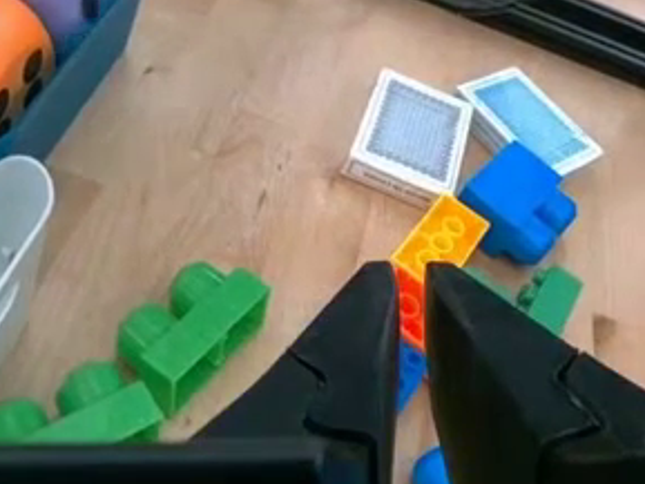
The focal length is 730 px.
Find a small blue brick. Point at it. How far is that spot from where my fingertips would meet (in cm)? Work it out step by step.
Where the fingertips would meet: pixel (405, 287), depth ≈ 11.0 cm
Small blue brick: pixel (514, 195), depth ≈ 42.2 cm
Ahead = object depth - fingertip depth = 42.2 - 11.0 = 31.2 cm
Right of the fingertips ≈ 9.3 cm
Down from the fingertips ≈ 0.1 cm
Total distance = √(ahead² + right² + down²) = √(31.2² + 9.3² + 0.1²) = 32.6 cm
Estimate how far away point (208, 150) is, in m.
0.41
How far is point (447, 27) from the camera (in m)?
0.58
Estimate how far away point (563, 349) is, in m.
0.07
